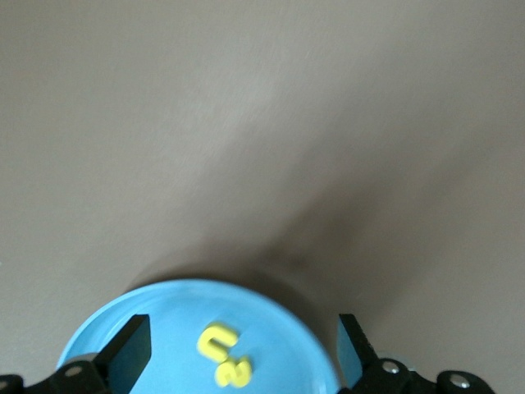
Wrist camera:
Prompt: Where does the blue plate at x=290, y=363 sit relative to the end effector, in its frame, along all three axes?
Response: right by 2.8cm; down by 5.6cm; forward by 5.2cm

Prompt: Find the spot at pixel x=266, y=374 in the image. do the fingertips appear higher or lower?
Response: higher

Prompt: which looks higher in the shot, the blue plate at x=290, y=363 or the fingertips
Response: the fingertips

